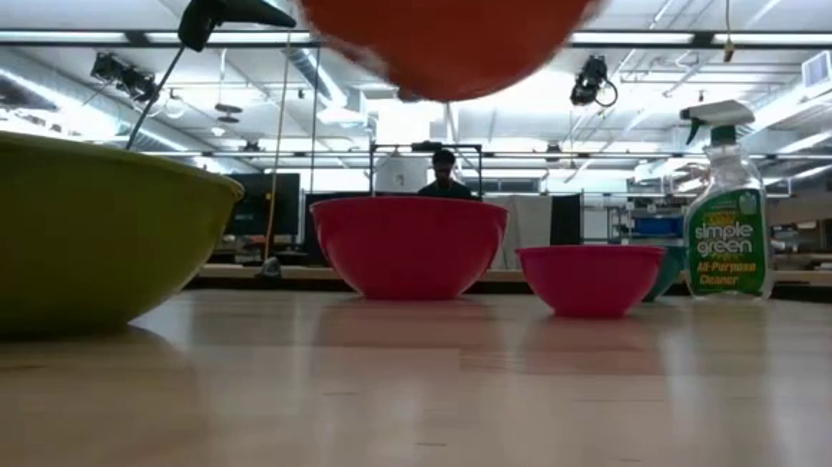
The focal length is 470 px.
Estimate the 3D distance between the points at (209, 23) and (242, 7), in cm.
8.2
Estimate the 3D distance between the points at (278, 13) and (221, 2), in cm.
5.8
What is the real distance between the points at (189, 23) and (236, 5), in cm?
5.3
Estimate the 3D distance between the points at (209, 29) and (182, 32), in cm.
4.6
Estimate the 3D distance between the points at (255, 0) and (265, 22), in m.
0.028
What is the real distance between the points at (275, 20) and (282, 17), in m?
0.011
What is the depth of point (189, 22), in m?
0.492
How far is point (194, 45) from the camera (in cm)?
51.2
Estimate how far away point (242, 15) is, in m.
0.495
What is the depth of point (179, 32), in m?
0.507
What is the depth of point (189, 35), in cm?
50.3
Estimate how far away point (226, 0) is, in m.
0.490
